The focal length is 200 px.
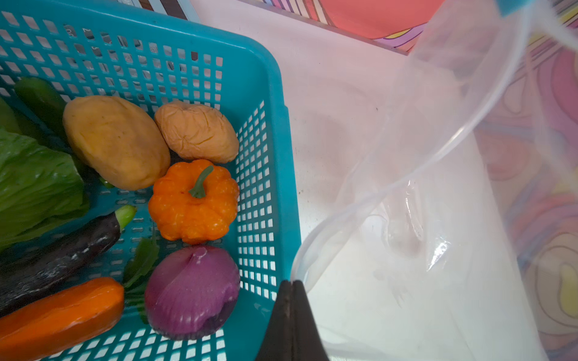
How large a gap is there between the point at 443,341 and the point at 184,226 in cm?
40.3

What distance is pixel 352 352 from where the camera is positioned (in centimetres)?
25.9

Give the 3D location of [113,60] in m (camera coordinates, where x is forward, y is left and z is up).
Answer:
(0.175, 0.151, 0.097)

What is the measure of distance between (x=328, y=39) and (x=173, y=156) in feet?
1.133

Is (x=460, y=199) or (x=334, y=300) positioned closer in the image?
(x=334, y=300)

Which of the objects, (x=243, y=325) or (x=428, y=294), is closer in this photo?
(x=243, y=325)

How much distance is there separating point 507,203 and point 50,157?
2.554ft

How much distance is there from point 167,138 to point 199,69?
0.229ft

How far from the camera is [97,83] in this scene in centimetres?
19.1

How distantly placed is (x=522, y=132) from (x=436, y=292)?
42.4 cm

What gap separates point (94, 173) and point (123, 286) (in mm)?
109

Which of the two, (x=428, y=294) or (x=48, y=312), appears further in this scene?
(x=428, y=294)

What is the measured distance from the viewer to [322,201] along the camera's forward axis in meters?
0.296

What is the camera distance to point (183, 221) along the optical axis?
179 mm

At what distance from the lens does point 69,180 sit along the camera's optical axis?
160 millimetres

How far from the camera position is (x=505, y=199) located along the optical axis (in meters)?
0.489

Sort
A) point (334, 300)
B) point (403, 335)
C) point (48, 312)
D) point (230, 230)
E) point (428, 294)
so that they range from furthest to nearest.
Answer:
point (428, 294), point (403, 335), point (334, 300), point (230, 230), point (48, 312)

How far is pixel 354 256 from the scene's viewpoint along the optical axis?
11.54 inches

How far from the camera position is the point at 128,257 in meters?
0.200

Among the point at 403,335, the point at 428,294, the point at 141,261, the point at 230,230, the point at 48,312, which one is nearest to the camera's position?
the point at 48,312

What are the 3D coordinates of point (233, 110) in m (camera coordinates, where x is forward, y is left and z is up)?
(0.236, 0.064, 0.076)

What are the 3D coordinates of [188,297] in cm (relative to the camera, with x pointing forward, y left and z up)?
(15.5, 7.5, -8.2)

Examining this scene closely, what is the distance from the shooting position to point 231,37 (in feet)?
0.590
